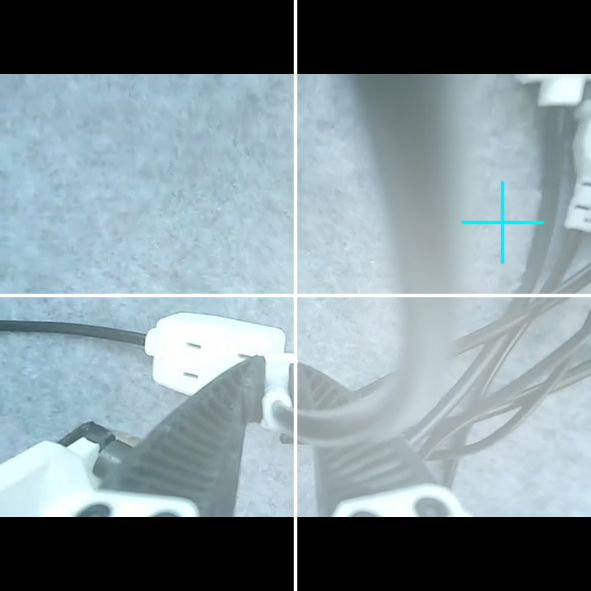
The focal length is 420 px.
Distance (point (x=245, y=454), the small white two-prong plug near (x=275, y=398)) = 7.6 centimetres
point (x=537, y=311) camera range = 13.9 centimetres
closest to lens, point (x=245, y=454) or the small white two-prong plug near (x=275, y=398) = the small white two-prong plug near (x=275, y=398)
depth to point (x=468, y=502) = 16.4 centimetres
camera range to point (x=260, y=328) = 16.3 centimetres
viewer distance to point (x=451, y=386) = 15.8 centimetres
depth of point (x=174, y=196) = 17.0 centimetres
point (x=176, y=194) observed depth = 17.0 centimetres
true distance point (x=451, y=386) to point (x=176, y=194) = 13.2 centimetres
